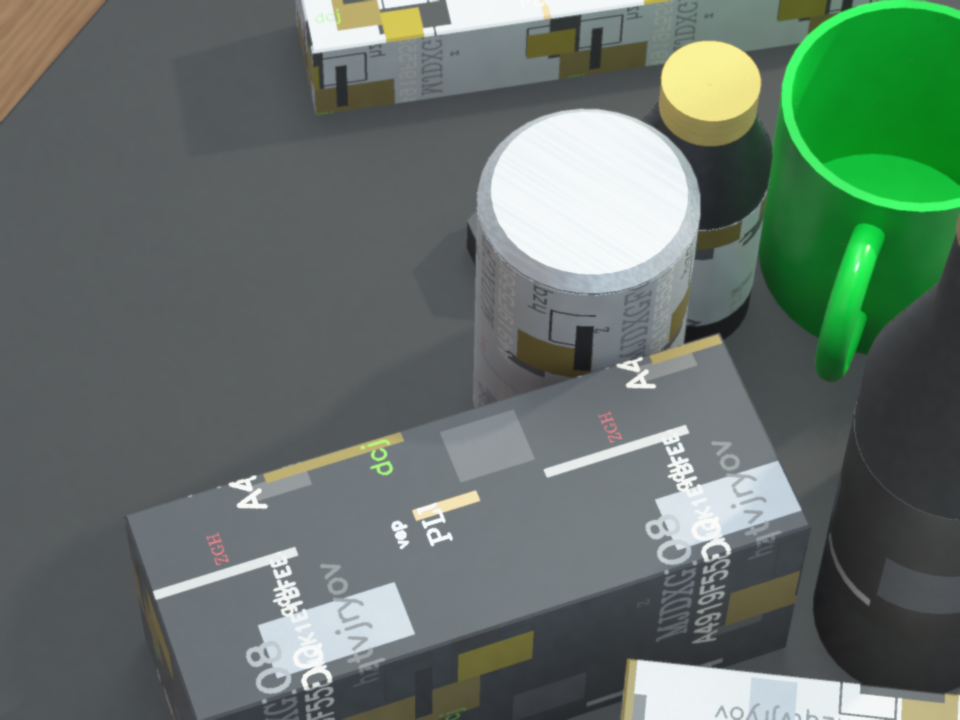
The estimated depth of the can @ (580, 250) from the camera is 916 millimetres.
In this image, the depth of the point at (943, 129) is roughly 1057 millimetres.
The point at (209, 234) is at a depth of 1064 millimetres.
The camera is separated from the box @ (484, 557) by 909 millimetres.
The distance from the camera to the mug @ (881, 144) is 1075 millimetres.
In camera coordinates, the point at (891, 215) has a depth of 973 millimetres.
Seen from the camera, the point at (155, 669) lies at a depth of 978 millimetres.
